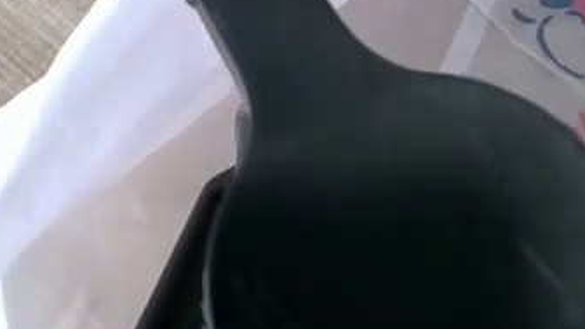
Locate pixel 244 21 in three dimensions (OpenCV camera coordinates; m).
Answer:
(-0.007, -0.019, 0.077)

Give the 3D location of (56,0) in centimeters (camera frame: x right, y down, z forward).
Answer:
(-9.3, -6.4, 22.4)

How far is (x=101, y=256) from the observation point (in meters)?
0.191

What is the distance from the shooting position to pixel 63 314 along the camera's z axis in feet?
0.599

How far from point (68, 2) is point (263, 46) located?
17.7 centimetres

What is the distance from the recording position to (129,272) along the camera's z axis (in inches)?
7.45

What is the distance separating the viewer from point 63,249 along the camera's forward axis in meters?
0.189

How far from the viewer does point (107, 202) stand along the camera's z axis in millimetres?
197

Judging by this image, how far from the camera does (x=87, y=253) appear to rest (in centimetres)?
19.1

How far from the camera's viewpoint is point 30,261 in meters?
0.186

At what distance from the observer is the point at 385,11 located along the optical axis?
213 millimetres

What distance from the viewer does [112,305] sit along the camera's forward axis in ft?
0.607

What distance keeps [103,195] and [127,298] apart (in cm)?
3.8

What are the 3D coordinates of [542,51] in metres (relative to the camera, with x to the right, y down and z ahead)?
(0.089, -0.040, 0.206)
